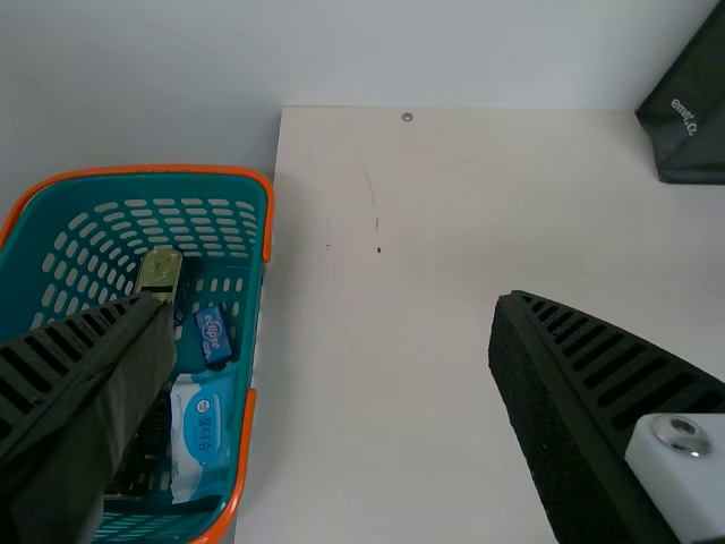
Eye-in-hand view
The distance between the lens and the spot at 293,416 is 42.1 centimetres.
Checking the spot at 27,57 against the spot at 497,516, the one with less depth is the spot at 497,516.
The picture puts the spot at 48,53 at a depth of 51.5 centimetres.
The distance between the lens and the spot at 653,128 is 56.8 centimetres.
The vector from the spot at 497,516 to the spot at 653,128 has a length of 50.9 centimetres.
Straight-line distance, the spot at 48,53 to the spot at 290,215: 34.4 centimetres.
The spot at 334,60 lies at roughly 53.1 centimetres from the camera.
